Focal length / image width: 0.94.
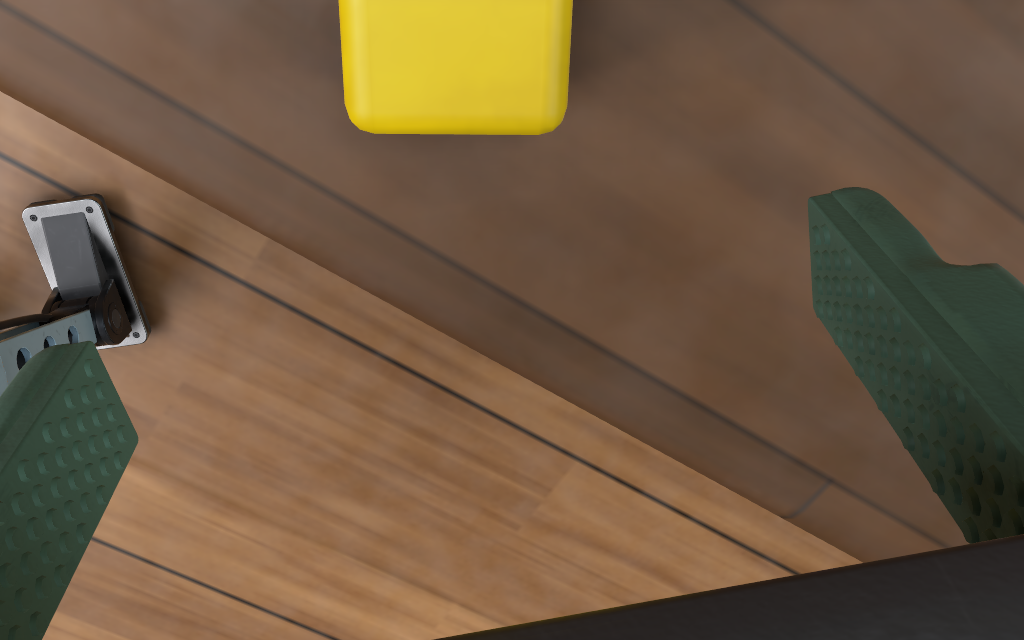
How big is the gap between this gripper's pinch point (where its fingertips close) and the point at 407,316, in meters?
1.090

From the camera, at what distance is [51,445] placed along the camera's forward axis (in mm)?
133

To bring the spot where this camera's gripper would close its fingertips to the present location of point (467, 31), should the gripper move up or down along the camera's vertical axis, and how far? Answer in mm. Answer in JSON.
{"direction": "up", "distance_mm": 73}

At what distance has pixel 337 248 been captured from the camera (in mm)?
326

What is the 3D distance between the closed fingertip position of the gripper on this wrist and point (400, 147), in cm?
17.0

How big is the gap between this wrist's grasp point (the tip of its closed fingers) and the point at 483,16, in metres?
0.119

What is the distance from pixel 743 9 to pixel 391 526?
1.196 m

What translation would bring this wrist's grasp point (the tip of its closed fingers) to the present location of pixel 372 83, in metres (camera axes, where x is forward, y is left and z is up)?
(0.098, 0.027, 0.061)

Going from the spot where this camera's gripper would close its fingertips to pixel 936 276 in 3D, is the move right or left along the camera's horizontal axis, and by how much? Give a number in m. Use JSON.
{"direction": "right", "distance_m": 0.059}

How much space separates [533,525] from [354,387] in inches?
13.53

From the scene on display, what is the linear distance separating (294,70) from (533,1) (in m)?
0.090

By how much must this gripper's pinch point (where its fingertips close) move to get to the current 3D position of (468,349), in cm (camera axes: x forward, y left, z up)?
(111.1, 4.8, -3.8)

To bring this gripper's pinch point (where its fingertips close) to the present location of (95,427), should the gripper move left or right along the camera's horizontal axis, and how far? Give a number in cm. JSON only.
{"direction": "left", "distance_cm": 5.4}

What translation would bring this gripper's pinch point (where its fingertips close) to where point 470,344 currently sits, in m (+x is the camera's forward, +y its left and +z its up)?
(0.198, 0.006, -0.008)

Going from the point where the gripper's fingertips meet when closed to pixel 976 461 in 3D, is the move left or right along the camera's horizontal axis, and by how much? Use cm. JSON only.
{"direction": "right", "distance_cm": 5.6}

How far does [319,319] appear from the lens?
123.1 cm

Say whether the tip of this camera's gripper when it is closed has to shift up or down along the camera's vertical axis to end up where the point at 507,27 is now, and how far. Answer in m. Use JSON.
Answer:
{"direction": "up", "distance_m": 0.074}

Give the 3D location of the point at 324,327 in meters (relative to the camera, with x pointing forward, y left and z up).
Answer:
(1.237, 0.239, -0.010)

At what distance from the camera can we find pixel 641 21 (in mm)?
295

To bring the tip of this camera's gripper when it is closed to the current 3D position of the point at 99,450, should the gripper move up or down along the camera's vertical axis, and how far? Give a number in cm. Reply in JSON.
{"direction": "down", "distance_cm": 1.9}
